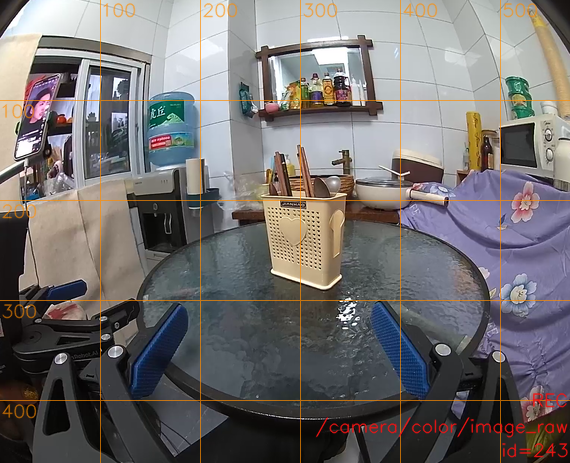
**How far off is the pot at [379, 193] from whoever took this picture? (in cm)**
91.4 cm.

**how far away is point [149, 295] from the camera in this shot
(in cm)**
37.4 cm.

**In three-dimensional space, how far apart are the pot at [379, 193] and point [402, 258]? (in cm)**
50.3 cm.

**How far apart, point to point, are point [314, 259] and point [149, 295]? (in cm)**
31.9 cm.

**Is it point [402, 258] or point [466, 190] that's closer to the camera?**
Point [402, 258].

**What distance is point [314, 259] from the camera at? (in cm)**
37.6 cm.

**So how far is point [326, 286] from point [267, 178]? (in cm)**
116.5 cm.

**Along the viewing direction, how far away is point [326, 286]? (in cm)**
38.0 cm.

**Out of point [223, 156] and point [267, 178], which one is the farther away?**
Point [267, 178].

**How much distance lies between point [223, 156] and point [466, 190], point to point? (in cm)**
128.4 cm.

